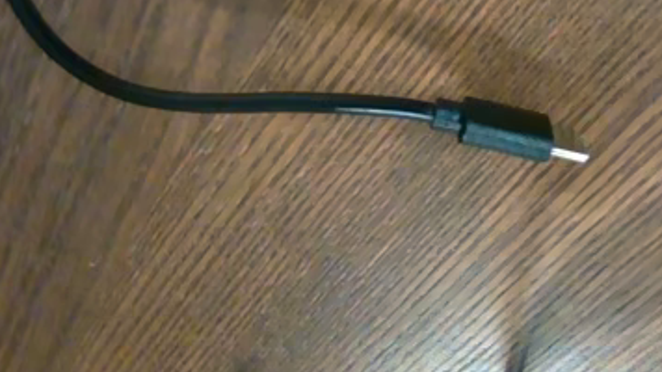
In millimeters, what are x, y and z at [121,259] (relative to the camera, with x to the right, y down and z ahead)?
(-48, 17, 151)

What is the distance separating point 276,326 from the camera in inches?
5.64

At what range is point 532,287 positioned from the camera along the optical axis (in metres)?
0.118

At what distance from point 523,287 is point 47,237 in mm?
112

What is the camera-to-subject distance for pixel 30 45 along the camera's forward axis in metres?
0.137

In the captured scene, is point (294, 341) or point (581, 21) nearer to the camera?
point (581, 21)

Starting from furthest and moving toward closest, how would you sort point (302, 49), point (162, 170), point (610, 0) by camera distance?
1. point (162, 170)
2. point (302, 49)
3. point (610, 0)

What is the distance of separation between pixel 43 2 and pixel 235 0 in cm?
4.2

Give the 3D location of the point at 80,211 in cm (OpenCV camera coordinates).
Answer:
(-5.6, 0.6, 14.9)

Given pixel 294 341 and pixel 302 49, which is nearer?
pixel 302 49

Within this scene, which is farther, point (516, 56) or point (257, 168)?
point (257, 168)

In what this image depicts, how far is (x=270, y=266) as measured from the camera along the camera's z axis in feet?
0.452

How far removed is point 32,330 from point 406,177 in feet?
0.366

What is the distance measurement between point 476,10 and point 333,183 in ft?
0.146

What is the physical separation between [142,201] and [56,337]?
52mm

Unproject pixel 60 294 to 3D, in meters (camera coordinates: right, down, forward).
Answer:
(-0.066, 0.027, 0.162)

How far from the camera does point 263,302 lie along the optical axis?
0.142 m

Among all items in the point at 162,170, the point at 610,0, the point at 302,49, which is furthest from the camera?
the point at 162,170

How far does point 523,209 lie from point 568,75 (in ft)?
0.089

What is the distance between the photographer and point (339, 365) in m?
0.142

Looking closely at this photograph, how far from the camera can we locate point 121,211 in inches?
5.73

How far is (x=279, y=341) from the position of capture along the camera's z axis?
0.474ft

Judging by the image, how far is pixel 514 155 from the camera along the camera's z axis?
101 millimetres
